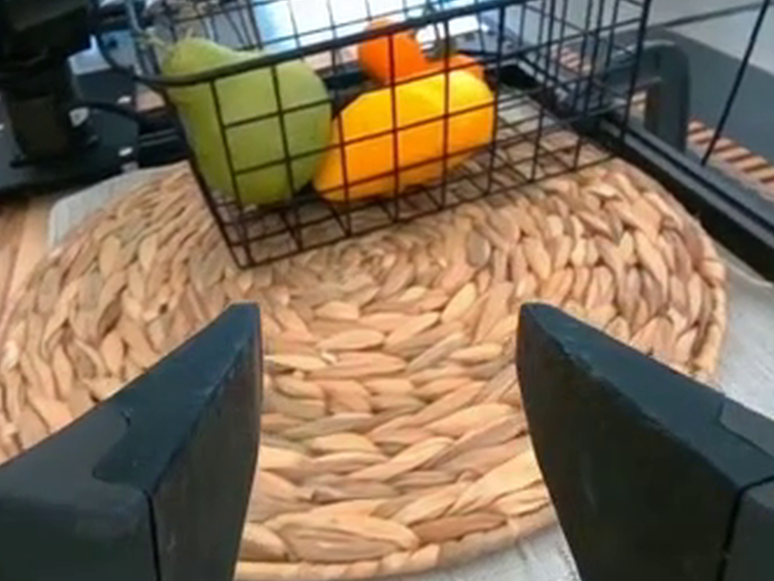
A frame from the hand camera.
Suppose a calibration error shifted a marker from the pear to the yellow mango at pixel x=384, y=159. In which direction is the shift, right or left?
Right
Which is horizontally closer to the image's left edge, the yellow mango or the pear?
The pear
